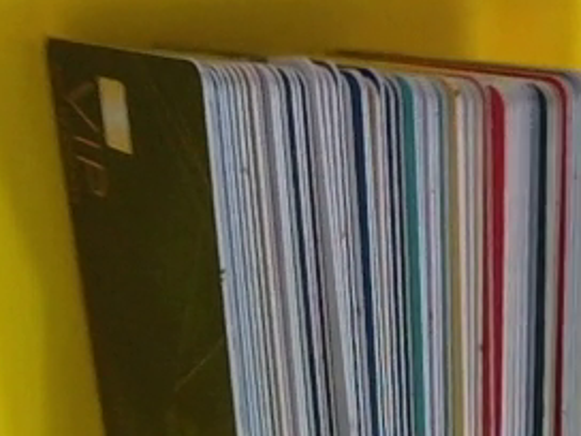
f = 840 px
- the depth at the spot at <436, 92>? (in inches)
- 4.0 inches.
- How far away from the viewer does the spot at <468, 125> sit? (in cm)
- 10.3 centimeters.
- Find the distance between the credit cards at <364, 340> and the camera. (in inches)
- 4.4 inches.
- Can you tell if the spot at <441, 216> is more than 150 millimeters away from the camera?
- No.
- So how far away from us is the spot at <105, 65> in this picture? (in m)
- 0.124 meters.
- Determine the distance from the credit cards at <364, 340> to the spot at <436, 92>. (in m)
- 0.034 meters.
